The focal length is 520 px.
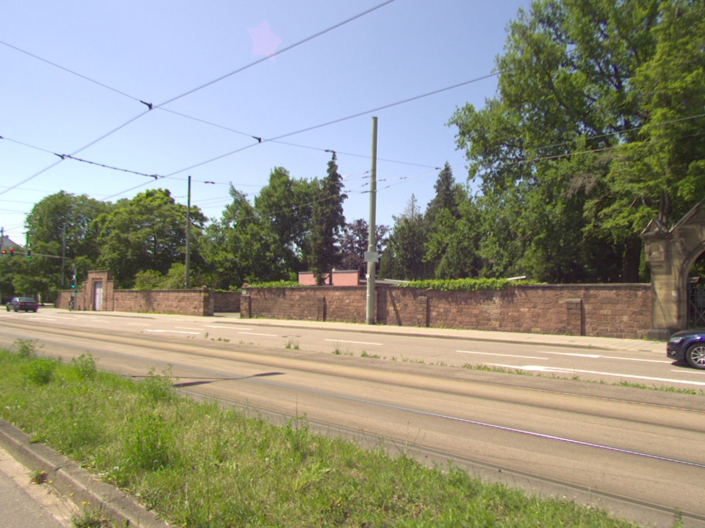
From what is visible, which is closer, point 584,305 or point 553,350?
point 553,350

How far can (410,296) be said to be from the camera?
2499 centimetres

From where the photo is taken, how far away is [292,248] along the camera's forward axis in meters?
64.8

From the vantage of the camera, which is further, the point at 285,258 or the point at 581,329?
the point at 285,258

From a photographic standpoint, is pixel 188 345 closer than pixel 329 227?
Yes

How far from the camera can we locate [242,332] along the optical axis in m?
23.9

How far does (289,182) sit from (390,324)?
40360 mm

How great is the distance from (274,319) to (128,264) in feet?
109

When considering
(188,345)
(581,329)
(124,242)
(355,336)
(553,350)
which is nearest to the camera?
(553,350)

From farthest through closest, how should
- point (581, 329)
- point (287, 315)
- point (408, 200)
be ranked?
point (408, 200) → point (287, 315) → point (581, 329)

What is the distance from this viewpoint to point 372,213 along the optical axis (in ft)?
87.3

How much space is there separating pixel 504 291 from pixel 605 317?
4238 mm

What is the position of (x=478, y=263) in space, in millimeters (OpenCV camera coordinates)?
(10022, -7, 40547)

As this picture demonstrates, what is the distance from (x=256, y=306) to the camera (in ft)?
112

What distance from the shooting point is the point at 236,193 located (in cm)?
6295

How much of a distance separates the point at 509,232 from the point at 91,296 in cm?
4383

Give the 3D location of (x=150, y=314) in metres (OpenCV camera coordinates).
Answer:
(-15.36, 3.80, 40.59)

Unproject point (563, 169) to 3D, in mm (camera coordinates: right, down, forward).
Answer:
(9645, -4183, 23249)

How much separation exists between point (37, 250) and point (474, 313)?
189 ft

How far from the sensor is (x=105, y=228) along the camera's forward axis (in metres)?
63.4

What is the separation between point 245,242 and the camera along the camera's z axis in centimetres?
5860

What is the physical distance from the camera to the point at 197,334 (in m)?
23.0

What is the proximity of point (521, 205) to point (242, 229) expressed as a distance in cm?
4212
